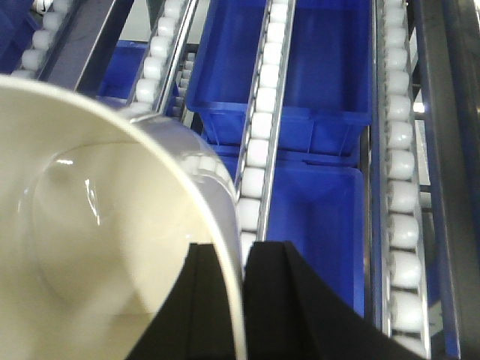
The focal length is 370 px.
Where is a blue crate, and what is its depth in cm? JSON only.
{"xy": [327, 103], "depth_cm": 77.1}
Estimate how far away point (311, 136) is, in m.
0.754
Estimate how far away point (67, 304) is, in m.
0.171
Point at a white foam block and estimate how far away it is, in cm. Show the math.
Position in the image: (402, 191)
Opposite edges: (403, 181), (403, 212)
Size in pixels = 212 - 181 = 31 px
True size ≈ 3.2 cm
Distance from the camera = focal length · true size / size in pixels = 370 · 3.2 / 31 = 38.2 cm
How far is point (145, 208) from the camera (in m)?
0.174
